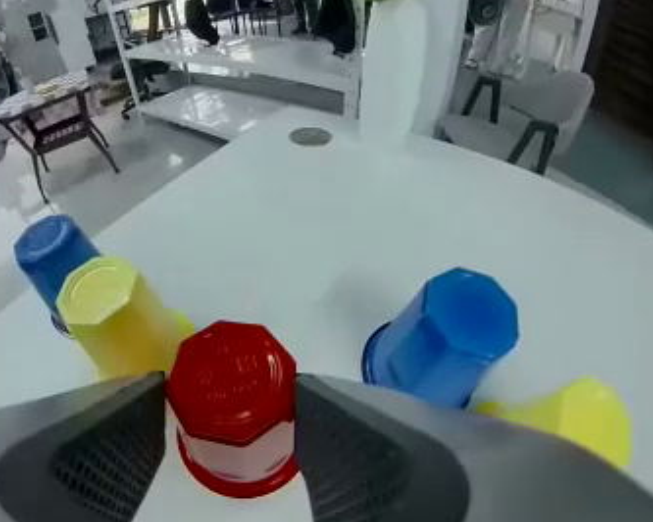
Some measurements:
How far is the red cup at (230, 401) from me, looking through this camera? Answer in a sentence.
It's roughly 9.2cm from the lens.
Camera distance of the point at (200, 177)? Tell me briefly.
Maybe 31.6cm.
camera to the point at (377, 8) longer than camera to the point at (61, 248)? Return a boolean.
true
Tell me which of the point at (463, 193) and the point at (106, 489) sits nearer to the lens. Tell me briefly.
The point at (106, 489), by the look of it.
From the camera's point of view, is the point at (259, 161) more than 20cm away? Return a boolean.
true
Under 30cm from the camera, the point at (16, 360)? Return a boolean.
true
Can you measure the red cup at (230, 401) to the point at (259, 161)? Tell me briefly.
Roughly 31.0cm.
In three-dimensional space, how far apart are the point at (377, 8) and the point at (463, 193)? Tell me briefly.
Best guess: 22.1cm.
